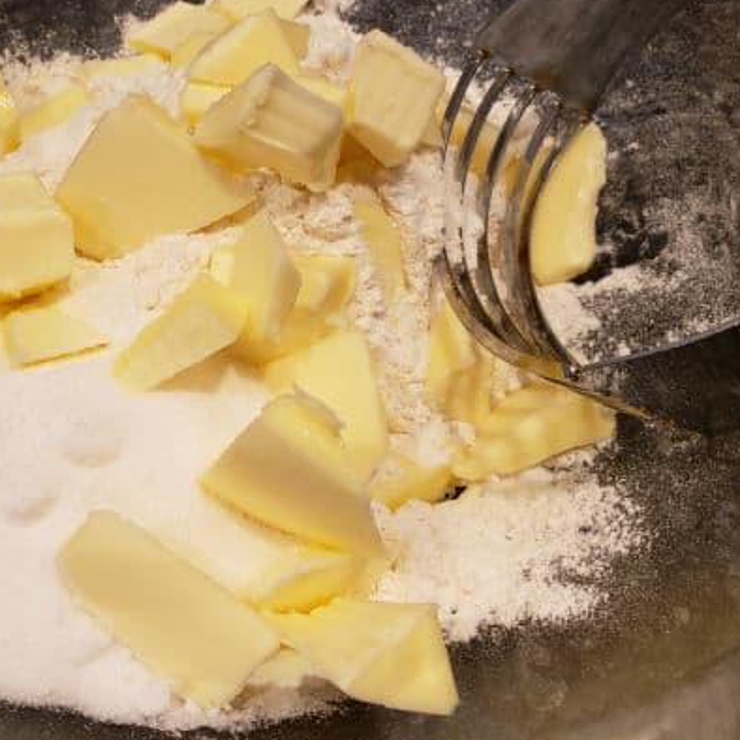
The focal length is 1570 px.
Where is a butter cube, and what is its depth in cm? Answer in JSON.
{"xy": [164, 609], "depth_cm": 28.0}
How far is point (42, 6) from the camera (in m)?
0.394
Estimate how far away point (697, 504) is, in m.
0.314
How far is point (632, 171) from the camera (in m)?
0.371
